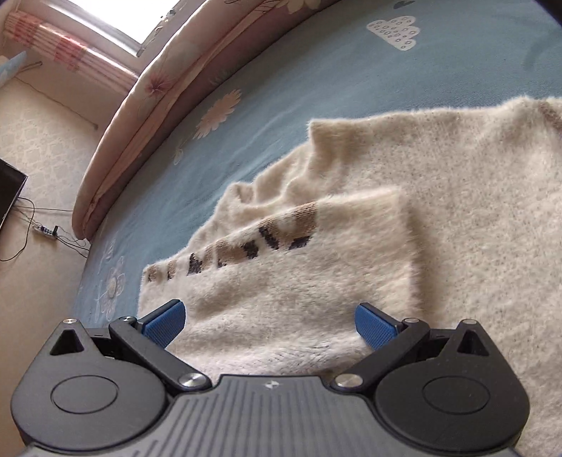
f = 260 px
**Question:** Estimate the depth separation of pixel (78, 155) relative to the fuzzy cream sweater at pixel (440, 218).
**Answer:** 62.4 inches.

**Question:** Which has the lower depth value, pixel (227, 141) or pixel (282, 230)?
**Answer:** Pixel (282, 230).

**Question:** Estimate, in the real 3D scene, the distance from the fuzzy cream sweater at pixel (440, 218) to pixel (138, 50).
**Answer:** 104.4 inches.

**Question:** Give me the range from the camera to pixel (252, 134).
**Answer:** 14.6 inches.

**Question:** Does pixel (117, 336) or pixel (138, 50) sit farther from the camera?
**Answer:** Pixel (138, 50).

